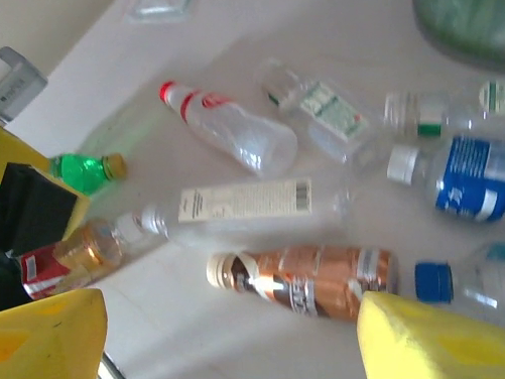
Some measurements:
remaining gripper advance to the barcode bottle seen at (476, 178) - 0.190 metres
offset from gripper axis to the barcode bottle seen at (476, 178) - Right: 0.182 metres; down: 0.066 metres
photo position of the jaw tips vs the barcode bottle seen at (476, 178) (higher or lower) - Lower
